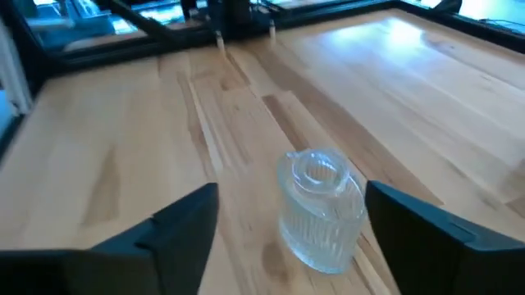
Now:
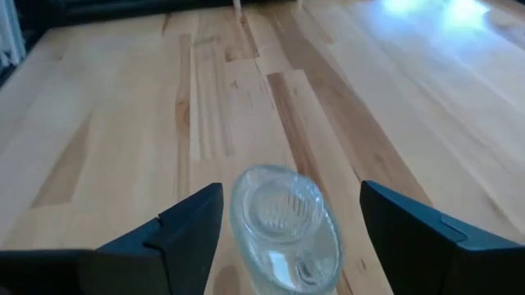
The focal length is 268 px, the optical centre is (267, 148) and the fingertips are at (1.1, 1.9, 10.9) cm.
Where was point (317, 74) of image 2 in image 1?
[303, 93]
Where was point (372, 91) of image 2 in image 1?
[350, 101]
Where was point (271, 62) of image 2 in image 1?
[263, 87]
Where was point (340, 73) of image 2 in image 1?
[322, 90]
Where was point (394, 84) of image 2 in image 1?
[366, 94]
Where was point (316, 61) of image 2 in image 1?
[300, 83]
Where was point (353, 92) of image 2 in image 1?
[336, 103]
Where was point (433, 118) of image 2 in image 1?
[402, 115]
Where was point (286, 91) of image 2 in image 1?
[281, 108]
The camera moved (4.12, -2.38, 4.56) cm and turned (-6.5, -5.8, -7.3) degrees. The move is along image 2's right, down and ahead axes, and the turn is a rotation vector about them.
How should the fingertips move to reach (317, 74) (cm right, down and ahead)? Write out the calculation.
In image 1: (303, 93)
Lens distortion: small
With the camera's turn undone = (303, 93) rotated by (6.5, 5.8, 7.3) degrees = (342, 66)
Parallax in x = 342 - 317 = 25 px
Pixels from centre = 342 - 267 = 75 px
Depth = (focal length * move right - pixels from centre * move ahead) / parallax = (268 * 4.12 - 75 * 4.56) / 25 = (1104.16 - 342) / 25 = 762.16 / 25 = 30.5 cm
Right of the camera = (x - centre x) * depth / focal length = (317 - 267) * 30.5 / 268 = 5.7 cm
Down from the camera = (y - centre y) * depth / focal length = (74 - 148) * 30.5 / 268 = -8.4 cm
Offset = (right, down, depth) - fingertips = (5.7, -8.4, 30.5) - (1.1, 1.9, 10.9) = (4.6, -10.3, 19.6) cm
Would closing now pinch that exact spot? no
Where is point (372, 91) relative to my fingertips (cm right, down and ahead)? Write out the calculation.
In image 1: (350, 101)
Lens distortion: small
With the camera's turn undone = (350, 101) rotated by (6.5, 5.8, 7.3) degrees = (391, 80)
Parallax in x = 391 - 372 = 19 px
Pixels from centre = 391 - 267 = 124 px
Depth = (focal length * move right - pixels from centre * move ahead) / parallax = (268 * 4.12 - 124 * 4.56) / 19 = (1104.16 - 565.44) / 19 = 538.72 / 19 = 28.4 cm
Right of the camera = (x - centre x) * depth / focal length = (372 - 267) * 28.4 / 268 = 11.1 cm
Down from the camera = (y - centre y) * depth / focal length = (91 - 148) * 28.4 / 268 = -6.0 cm
Offset = (right, down, depth) - fingertips = (11.1, -6.0, 28.4) - (1.1, 1.9, 10.9) = (10.0, -7.9, 17.5) cm
Would closing now pinch that exact spot? no
